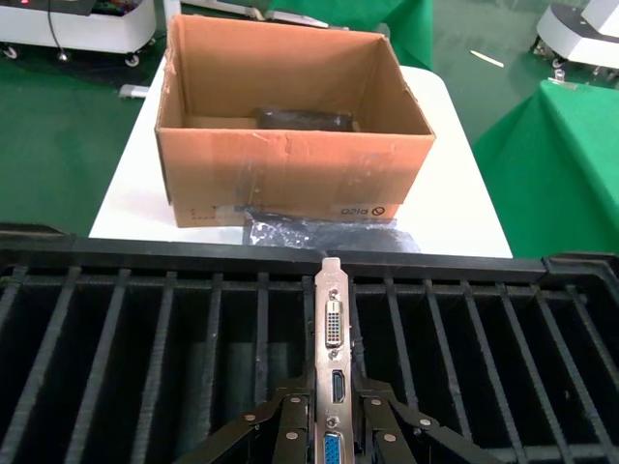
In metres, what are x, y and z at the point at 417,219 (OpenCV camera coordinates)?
(0.163, -0.022, 0.585)

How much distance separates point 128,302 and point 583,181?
2.895ft

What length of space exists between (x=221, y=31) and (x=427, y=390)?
53.2cm

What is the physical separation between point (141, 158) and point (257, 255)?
363 millimetres

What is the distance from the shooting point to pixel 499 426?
302 millimetres

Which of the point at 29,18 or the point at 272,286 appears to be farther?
the point at 29,18

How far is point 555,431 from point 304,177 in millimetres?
348

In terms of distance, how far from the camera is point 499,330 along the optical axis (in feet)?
1.178

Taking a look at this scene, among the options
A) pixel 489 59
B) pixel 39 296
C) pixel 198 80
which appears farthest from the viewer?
pixel 489 59

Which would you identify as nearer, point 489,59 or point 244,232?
point 244,232

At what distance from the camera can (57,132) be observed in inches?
61.16

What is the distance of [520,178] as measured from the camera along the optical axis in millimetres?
976

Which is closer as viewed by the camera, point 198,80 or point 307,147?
point 307,147

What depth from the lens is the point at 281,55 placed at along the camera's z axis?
0.579 m

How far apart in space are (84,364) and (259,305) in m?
0.149

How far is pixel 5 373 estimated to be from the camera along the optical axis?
265 mm

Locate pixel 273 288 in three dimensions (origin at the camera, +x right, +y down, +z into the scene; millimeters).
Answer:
(-32, 45, 315)

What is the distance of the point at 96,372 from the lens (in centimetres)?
25.7

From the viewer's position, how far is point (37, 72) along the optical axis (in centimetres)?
174.6

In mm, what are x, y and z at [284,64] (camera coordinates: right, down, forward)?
(-42, -267, 591)

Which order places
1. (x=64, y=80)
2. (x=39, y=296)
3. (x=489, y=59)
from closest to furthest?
(x=39, y=296), (x=64, y=80), (x=489, y=59)

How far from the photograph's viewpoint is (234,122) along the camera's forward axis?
0.653 m

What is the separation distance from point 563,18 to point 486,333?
3.003m
